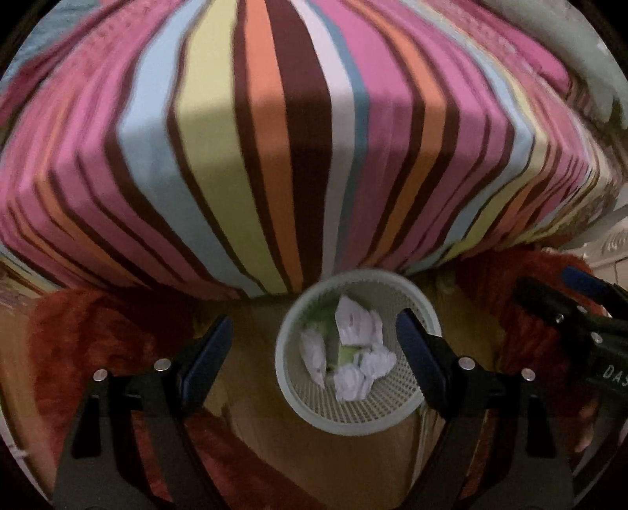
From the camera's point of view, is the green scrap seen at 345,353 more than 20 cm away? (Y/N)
Y.

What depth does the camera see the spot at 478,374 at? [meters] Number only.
0.063

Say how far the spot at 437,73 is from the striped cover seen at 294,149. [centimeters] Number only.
11.6

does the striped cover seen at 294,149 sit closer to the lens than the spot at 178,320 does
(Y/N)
Y.

